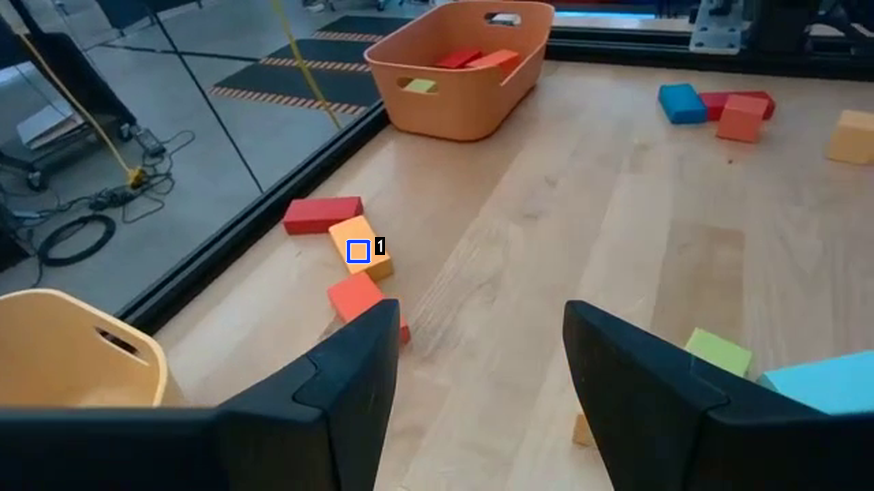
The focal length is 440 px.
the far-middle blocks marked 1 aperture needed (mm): 29
